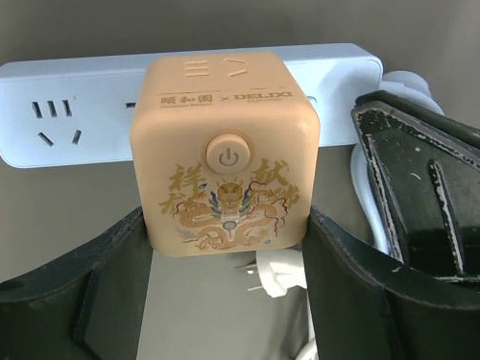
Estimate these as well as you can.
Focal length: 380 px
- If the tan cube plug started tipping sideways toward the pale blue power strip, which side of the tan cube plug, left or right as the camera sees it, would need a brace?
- Left.
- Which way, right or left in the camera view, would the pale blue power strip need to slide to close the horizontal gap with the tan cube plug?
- Right.
